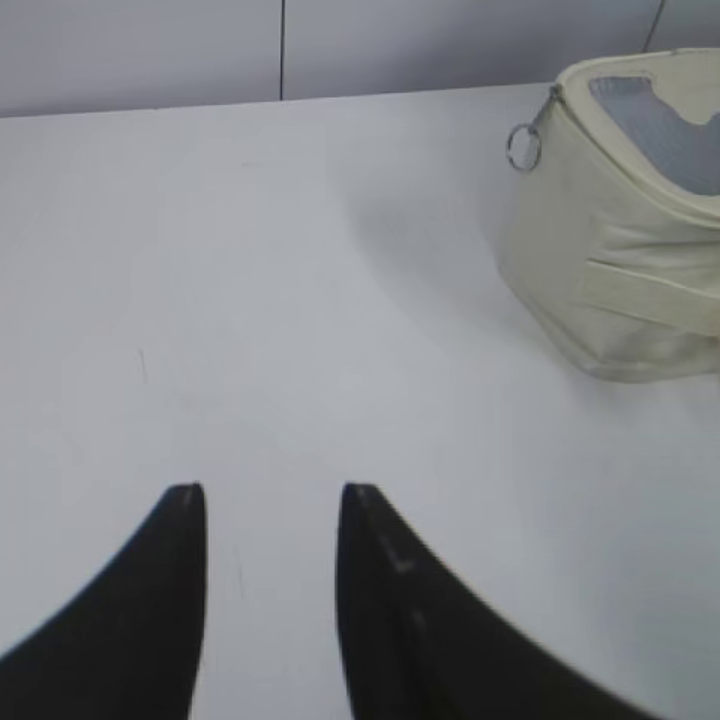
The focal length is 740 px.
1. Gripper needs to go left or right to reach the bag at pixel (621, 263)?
Easy: right.
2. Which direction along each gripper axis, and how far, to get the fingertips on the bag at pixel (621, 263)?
It's 19.3 cm right, 3.1 cm down and 28.8 cm forward in the gripper's frame.
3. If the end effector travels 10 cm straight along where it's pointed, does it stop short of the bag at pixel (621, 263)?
Yes.
